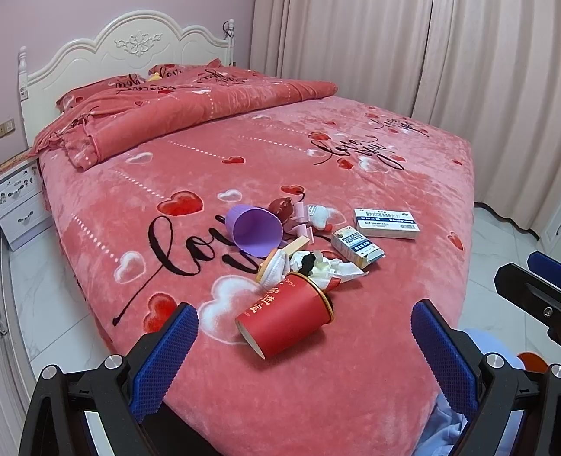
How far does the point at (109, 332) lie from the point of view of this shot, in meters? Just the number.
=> 0.299
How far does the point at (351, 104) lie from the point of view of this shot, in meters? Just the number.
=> 1.473
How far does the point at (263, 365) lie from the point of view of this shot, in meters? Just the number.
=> 0.244
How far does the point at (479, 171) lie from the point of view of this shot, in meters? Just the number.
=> 1.520
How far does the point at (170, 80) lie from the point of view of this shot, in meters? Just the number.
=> 1.399
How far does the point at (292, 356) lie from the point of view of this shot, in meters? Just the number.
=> 0.254
